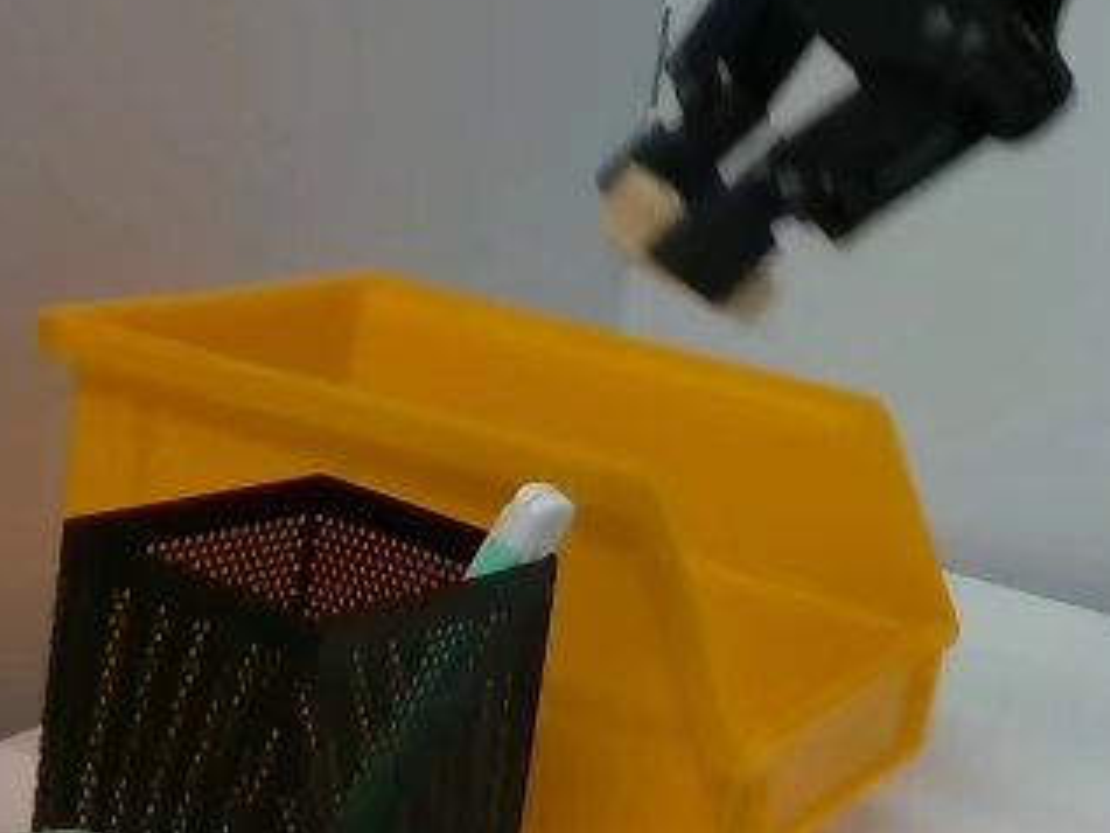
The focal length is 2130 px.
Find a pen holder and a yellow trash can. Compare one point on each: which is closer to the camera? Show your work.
Pen holder: pixel (292, 701), depth ≈ 39.6 cm
Yellow trash can: pixel (751, 614), depth ≈ 61.9 cm
Comparison: 39.6 < 61.9
Answer: pen holder
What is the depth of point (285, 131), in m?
0.691
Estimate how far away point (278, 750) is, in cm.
39.9
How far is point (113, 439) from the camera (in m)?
0.549
